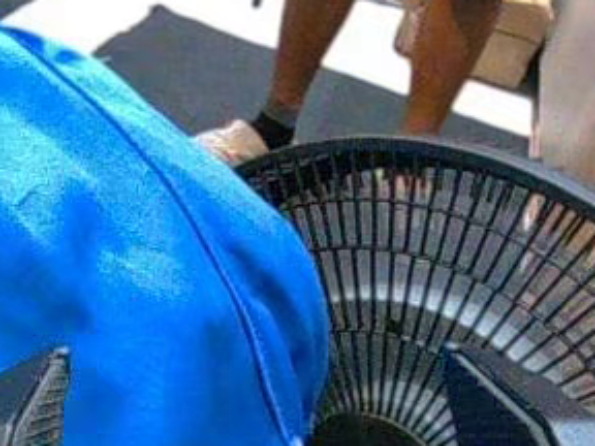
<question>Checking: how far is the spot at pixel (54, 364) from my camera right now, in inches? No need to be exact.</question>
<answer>It's about 4in away.</answer>
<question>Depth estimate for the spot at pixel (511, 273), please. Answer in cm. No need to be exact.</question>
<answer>Roughly 36cm.</answer>
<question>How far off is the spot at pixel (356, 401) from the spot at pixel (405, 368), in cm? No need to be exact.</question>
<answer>About 3cm apart.</answer>
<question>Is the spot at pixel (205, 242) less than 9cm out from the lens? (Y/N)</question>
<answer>N.</answer>
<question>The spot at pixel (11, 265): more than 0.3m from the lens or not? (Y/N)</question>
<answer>N.</answer>
